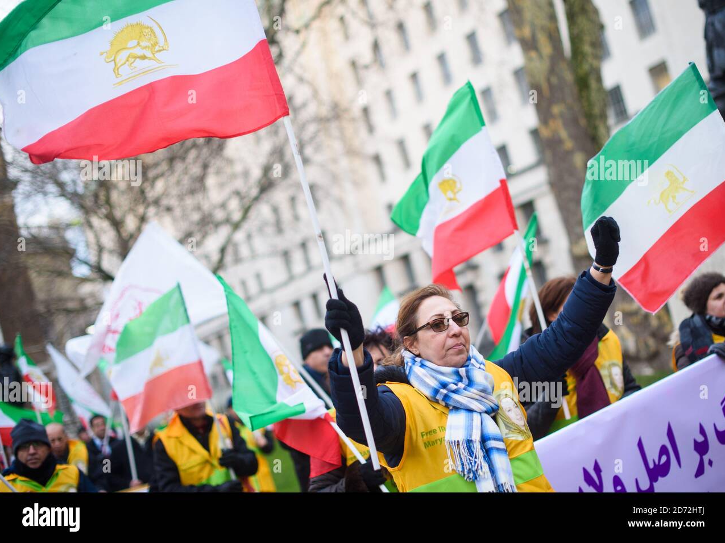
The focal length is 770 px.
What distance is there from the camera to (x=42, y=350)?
17602mm

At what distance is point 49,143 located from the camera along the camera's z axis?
11.9 ft

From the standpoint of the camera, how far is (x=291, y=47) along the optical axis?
2180 centimetres

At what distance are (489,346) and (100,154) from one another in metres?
8.34

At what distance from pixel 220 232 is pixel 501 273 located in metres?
14.7

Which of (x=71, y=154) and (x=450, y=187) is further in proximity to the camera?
(x=450, y=187)

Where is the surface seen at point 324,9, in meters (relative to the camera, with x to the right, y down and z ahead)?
(-0.93, -6.44, 18.84)

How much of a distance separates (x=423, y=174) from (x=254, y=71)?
2.13 meters

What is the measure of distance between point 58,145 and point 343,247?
4096cm

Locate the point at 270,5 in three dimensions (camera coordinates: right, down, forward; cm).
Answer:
(-207, -602, 1735)

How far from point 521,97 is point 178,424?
98.9ft

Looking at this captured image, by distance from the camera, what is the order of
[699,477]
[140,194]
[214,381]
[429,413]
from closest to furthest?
[429,413]
[699,477]
[140,194]
[214,381]

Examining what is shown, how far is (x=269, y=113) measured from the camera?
11.5 feet

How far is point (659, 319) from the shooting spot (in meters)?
10.0

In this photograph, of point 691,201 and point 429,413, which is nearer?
point 429,413

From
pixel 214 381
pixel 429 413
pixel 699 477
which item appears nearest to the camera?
pixel 429 413

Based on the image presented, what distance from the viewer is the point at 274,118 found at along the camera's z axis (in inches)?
137

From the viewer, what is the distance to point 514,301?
20.3ft

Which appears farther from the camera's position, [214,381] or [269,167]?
[214,381]

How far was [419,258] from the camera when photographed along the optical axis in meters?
40.8

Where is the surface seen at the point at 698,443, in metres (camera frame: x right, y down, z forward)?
(1.59, 0.81, 3.63)

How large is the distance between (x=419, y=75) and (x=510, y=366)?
121 ft

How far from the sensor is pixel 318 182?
23.4 meters
